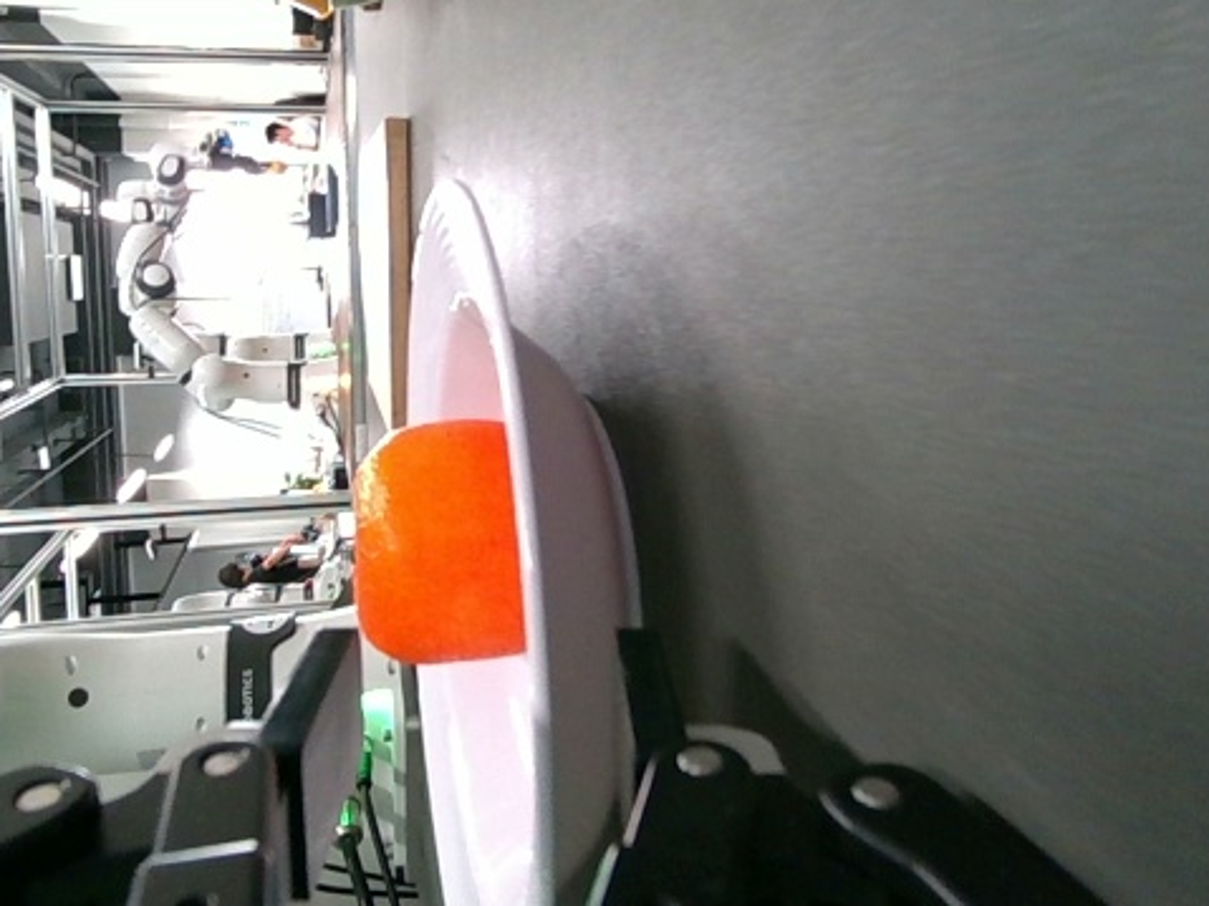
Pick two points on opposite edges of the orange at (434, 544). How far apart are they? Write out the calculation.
Physical span ≈ 5.4 cm
Endpoints: (424, 425), (444, 661)
Span in pixels = √((444 − 424)² + (661 − 425)²) = 237 px
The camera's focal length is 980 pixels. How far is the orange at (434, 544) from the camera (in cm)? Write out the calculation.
Distance = focal length × physical span ÷ span in pixels = 980 × 5.4 ÷ 237 = 22.3 cm
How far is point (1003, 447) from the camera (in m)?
0.101
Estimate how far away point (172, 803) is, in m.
0.110
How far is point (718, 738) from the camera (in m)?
0.137
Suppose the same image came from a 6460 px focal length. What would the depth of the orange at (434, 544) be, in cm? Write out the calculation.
Distance = focal length × physical span ÷ span in pixels = 6460 × 5.4 ÷ 237 = 147.2 cm
